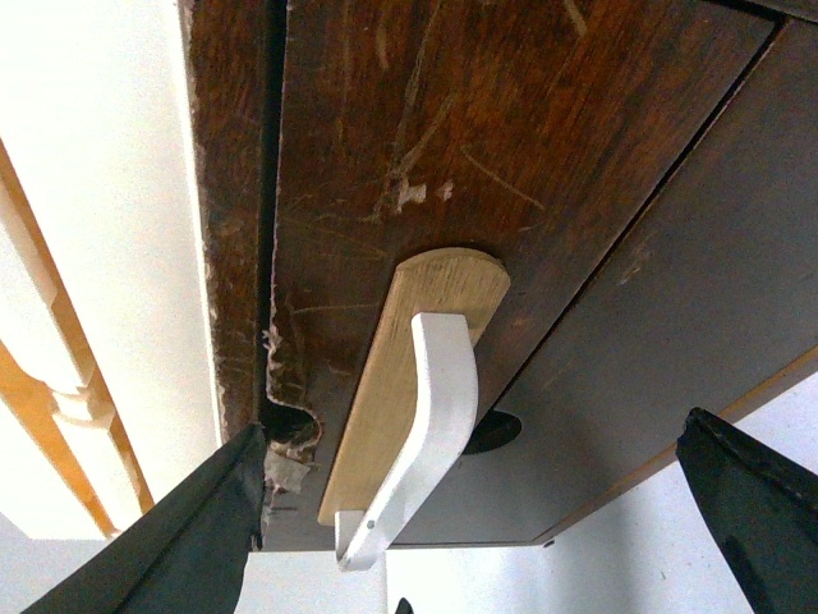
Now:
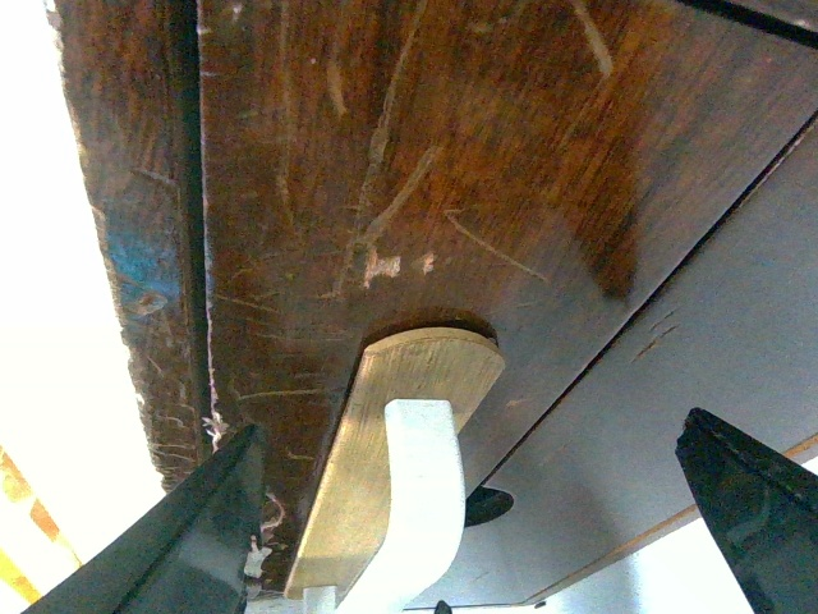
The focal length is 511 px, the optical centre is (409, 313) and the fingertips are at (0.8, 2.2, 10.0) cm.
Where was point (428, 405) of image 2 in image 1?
[448, 318]
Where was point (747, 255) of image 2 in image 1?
[707, 187]
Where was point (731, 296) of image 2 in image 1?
[697, 225]
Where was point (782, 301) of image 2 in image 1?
[741, 230]
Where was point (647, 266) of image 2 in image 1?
[624, 196]
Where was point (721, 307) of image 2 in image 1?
[690, 235]
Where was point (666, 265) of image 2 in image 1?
[640, 195]
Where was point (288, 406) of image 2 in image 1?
[332, 320]
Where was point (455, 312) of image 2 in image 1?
[470, 234]
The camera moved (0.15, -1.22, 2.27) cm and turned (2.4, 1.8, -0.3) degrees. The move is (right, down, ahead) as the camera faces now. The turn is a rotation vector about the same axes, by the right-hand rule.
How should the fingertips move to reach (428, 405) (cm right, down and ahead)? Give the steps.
In image 1: (448, 318)
Lens distortion: small
With the camera's turn undone = (448, 318) rotated by (-2.4, -1.8, 0.3) degrees = (432, 340)
Disparity in y = 340 − 405 = -65 px
Pixels from centre = 340 − 313 = 27 px
Depth = (focal length × move down − pixels from centre × move ahead) / disparity = (511 × (-1.22) − 27 × 2.27) / (-65) = (-623.42 − 61.29) / (-65) = -684.71 / (-65) = 10.5 cm
Right of the camera = (x − centre x) × depth / focal length = (428 − 409) × 10.5 / 511 = 0.4 cm
Down from the camera = (y − centre y) × depth / focal length = (405 − 313) × 10.5 / 511 = 1.9 cm
From the fingertips = (right, down, depth) − fingertips = (0.4, 1.9, 10.5) − (0.8, 2.2, 10.0) = (-0.4, -0.3, 0.5) cm
Between the fingers? maybe
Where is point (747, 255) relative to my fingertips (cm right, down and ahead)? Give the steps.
In image 1: (707, 187)
Lens distortion: small
With the camera's turn undone = (707, 187) rotated by (-2.4, -1.8, 0.3) degrees = (684, 213)
Disparity in x = 684 − 747 = -63 px
Pixels from centre = 684 − 409 = 275 px
Depth = (focal length × move right − pixels from centre × move ahead) / disparity = (511 × 0.15 − 275 × 2.27) / (-63) = (76.65 − 624.25) / (-63) = -547.6 / (-63) = 8.7 cm
Right of the camera = (x − centre x) × depth / focal length = (747 − 409) × 8.7 / 511 = 5.8 cm
Down from the camera = (y − centre y) × depth / focal length = (255 − 313) × 8.7 / 511 = -1.0 cm
From the fingertips = (right, down, depth) − fingertips = (5.8, -1.0, 8.7) − (0.8, 2.2, 10.0) = (5.0, -3.2, -1.3) cm
Between the fingers? no
